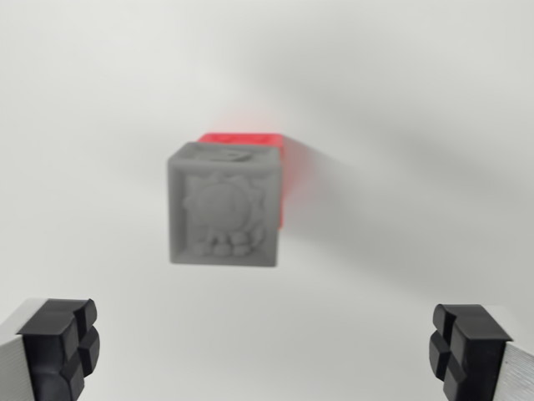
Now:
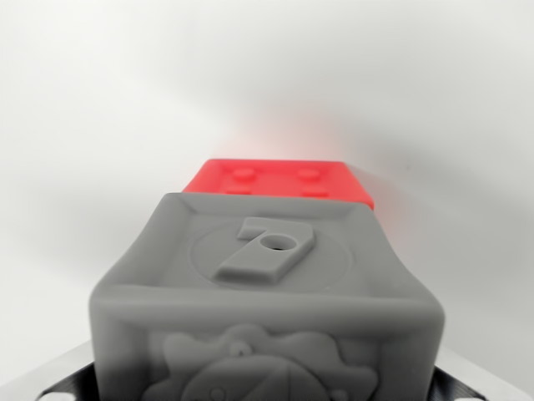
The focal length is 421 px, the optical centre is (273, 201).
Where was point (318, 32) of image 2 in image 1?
[262, 64]
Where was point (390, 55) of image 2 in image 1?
[300, 75]
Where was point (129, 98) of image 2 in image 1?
[163, 101]
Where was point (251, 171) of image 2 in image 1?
[229, 137]
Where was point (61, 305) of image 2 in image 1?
[123, 220]
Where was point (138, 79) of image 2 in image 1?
[167, 91]
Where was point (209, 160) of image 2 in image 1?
[207, 132]
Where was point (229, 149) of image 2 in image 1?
[217, 128]
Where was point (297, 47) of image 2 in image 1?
[251, 72]
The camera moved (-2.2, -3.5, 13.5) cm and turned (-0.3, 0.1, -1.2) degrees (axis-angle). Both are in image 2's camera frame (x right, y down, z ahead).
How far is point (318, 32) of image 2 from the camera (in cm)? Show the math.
In image 1: (262, 64)
Lens distortion: small
Without the rotation = (262, 64) rotated by (0.3, -0.1, 1.2) degrees = (264, 61)
Parallax in x = 264 − 318 = -54 px
Pixels from centre = 264 − 273 = -9 px
Depth = (focal length × move right − pixels from centre × move ahead) ÷ parallax = (421 × (-2.2) − (-9) × 13.5) ÷ (-54) = (-926.2 − (-121.5)) ÷ (-54) = -804.7 ÷ (-54) = 14.9 cm
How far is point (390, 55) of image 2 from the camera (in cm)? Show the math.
In image 1: (300, 75)
Lens distortion: small
Without the rotation = (300, 75) rotated by (0.3, -0.1, 1.2) degrees = (302, 73)
Parallax in x = 302 − 390 = -88 px
Pixels from centre = 302 − 273 = 29 px
Depth = (focal length × move right − pixels from centre × move ahead) ÷ parallax = (421 × (-2.2) − 29 × 13.5) ÷ (-88) = (-926.2 − 391.5) ÷ (-88) = -1317.7 ÷ (-88) = 15.0 cm
